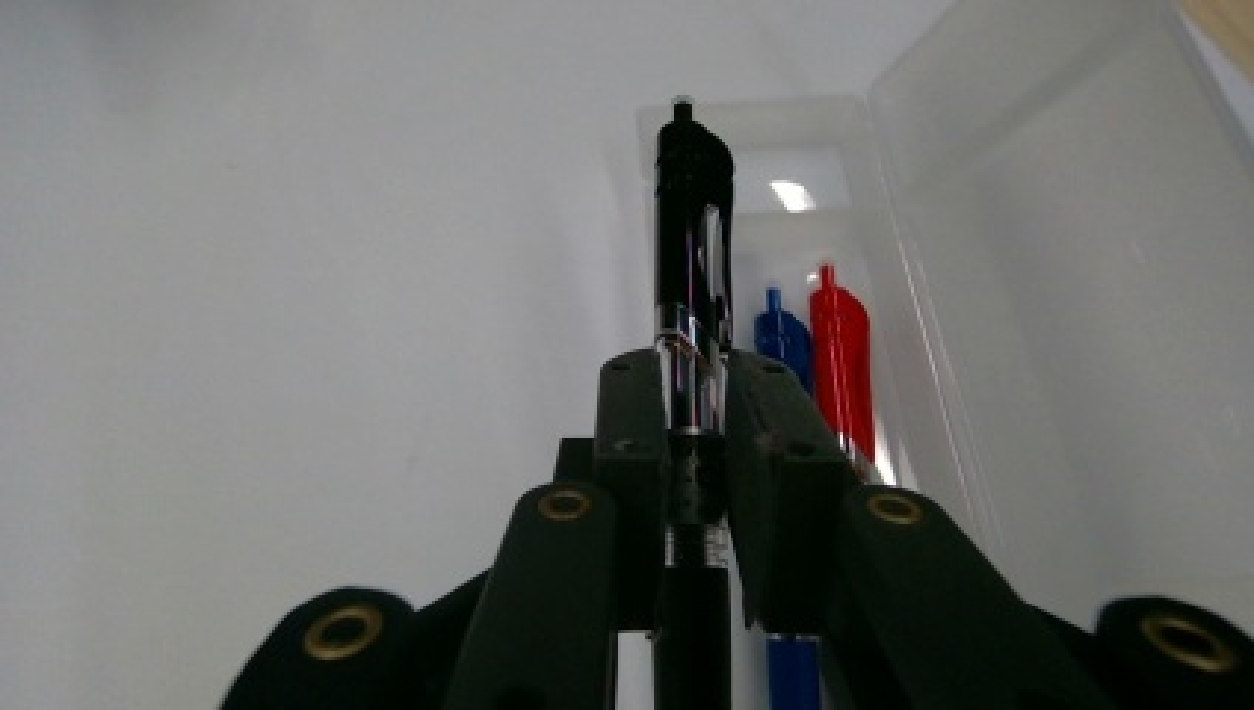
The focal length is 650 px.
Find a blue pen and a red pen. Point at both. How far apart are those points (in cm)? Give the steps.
Blue pen: at (782, 335), depth ≈ 18.3 cm
Red pen: at (838, 315), depth ≈ 18.4 cm
Gap across the image ≈ 1.7 cm
Depth gap = 18.4 - 18.3 = 0.1 cm
Straight-line distance = √(gap across the image² + depth gap²) = √(1.7² + 0.1²) = 1.7 cm
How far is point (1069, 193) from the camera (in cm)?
14.2
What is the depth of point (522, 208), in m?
0.21
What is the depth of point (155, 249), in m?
0.21
